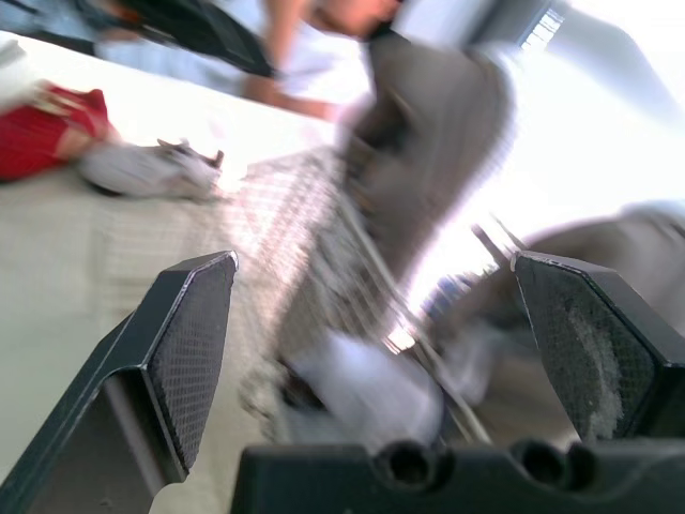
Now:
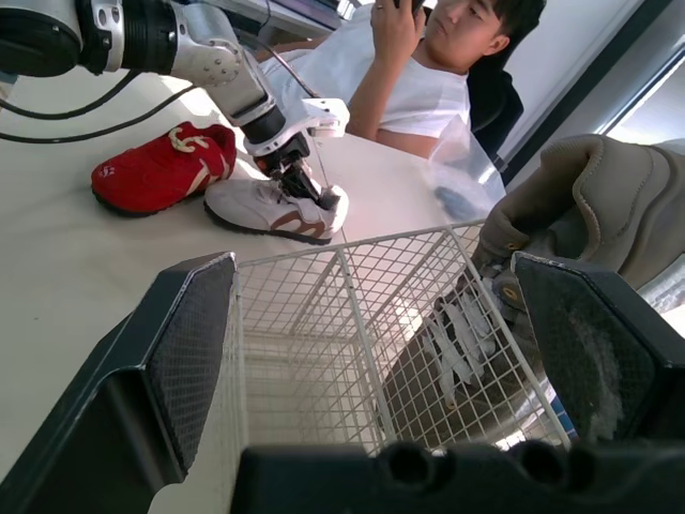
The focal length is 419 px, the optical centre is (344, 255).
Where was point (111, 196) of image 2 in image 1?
out of view
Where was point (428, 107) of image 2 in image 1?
[325, 69]
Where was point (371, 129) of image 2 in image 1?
[268, 93]
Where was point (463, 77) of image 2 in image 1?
[358, 38]
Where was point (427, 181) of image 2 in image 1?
[327, 141]
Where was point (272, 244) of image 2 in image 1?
[160, 207]
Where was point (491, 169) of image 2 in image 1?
hidden
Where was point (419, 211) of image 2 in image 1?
hidden
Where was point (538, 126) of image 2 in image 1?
hidden
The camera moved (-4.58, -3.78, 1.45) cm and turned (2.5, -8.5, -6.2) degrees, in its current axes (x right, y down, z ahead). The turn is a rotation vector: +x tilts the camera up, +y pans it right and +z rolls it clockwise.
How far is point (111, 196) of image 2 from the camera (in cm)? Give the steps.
Match in image 1: out of view, so can't triangulate
Estimated depth ≈ 37.5 cm
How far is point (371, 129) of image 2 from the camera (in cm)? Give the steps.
Match in image 1: (268, 93)
Lens distortion: small
Without the rotation = (268, 93) rotated by (-2.5, 8.5, 6.2) degrees = (348, 112)
Disparity in x = 348 - 371 = -23 px
Pixels from centre = 348 - 344 = 4 px
Depth = (focal length * move right - pixels from centre * move ahead) / disparity = (419 * (-4.58) - 4 * 1.45) / (-23) = (-1919.02 - 5.8) / (-23) = -1924.82 / (-23) = 83.7 cm
